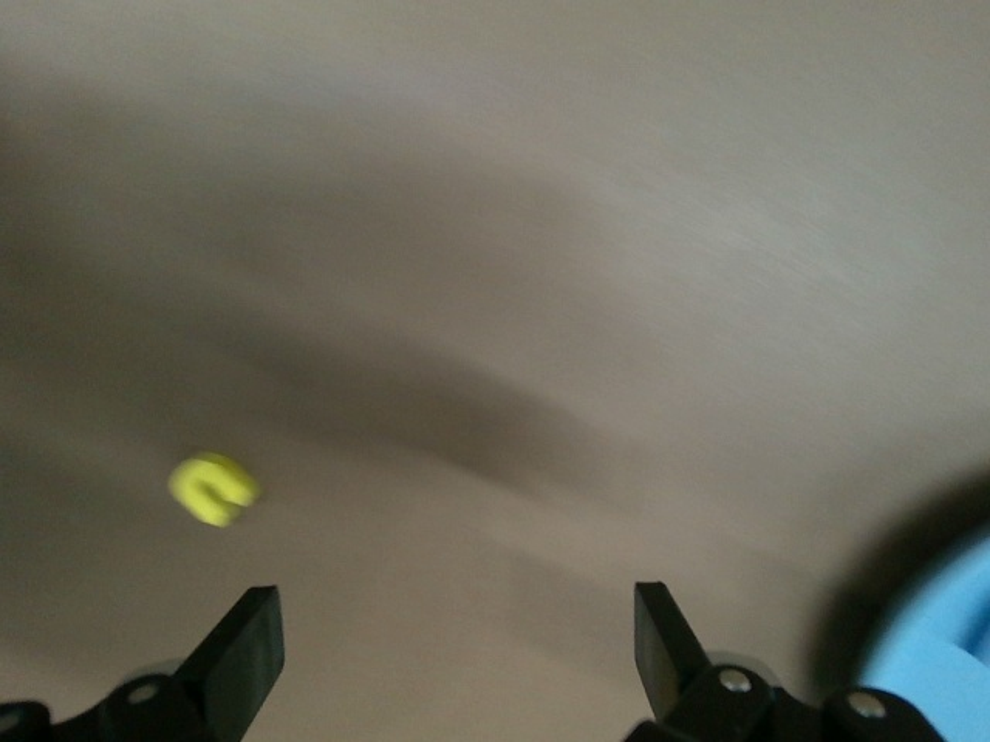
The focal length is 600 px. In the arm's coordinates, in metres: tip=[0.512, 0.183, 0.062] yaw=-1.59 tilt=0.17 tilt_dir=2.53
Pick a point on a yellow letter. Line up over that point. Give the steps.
Yellow letter: pixel (214, 489)
Where the gripper would land: (484, 485)
Offset right in the image ≈ -0.104 m
Offset up in the image ≈ -0.001 m
Image right, in the arm's axes = (cos(yaw), sin(yaw)) = (cos(-1.59), sin(-1.59)) = (-0.019, -1.000)
Image up, in the arm's axes = (-sin(yaw), cos(yaw)) = (1.000, -0.019)
Move = offset right × image right + offset up × image up = -0.104 × (-0.019, -1.000) + (-0.001) × (1.000, -0.019) = (0.001, 0.104) m
Target = tip + move = (0.512, 0.183) + (0.001, 0.104) = (0.513, 0.287) m
Length of the move = √(0.001² + 0.104²) = 0.104 m
Lined up to begin with (within 0.02 m)? 0.104 ≥ 0.02, so no
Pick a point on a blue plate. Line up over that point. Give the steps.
Blue plate: pixel (944, 651)
Where the gripper would land: (484, 485)
Offset right in the image ≈ 0.174 m
Offset up in the image ≈ -0.061 m
Image right, in the arm's axes = (cos(yaw), sin(yaw)) = (cos(-1.59), sin(-1.59)) = (-0.019, -1.000)
Image up, in the arm's axes = (-sin(yaw), cos(yaw)) = (1.000, -0.019)
Move = offset right × image right + offset up × image up = 0.174 × (-0.019, -1.000) + (-0.061) × (1.000, -0.019) = (-0.064, -0.173) m
Target = tip + move = (0.512, 0.183) + (-0.064, -0.173) = (0.448, 0.010) m
Length of the move = √((-0.064)² + (-0.173)²) = 0.184 m
Lined up to begin with (within 0.02 m)? 0.184 ≥ 0.02, so no
